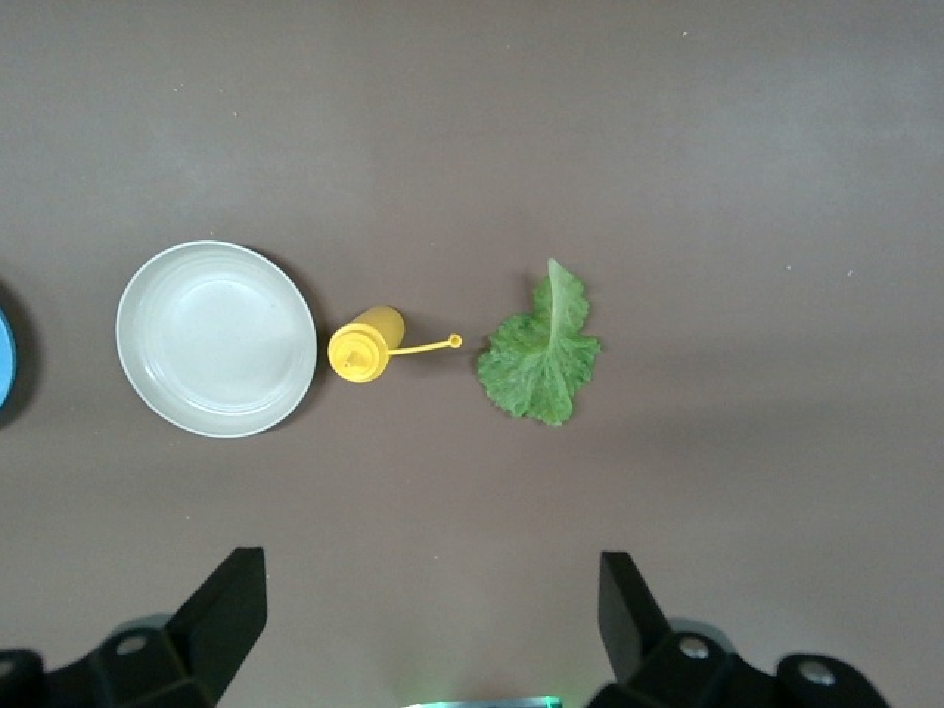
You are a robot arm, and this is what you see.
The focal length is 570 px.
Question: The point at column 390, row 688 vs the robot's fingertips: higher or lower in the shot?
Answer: lower

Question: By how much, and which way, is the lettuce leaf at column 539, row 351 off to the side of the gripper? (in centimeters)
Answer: right 7.8

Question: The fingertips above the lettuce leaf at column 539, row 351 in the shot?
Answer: no

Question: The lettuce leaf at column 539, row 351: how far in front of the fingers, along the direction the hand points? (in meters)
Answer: 0.413

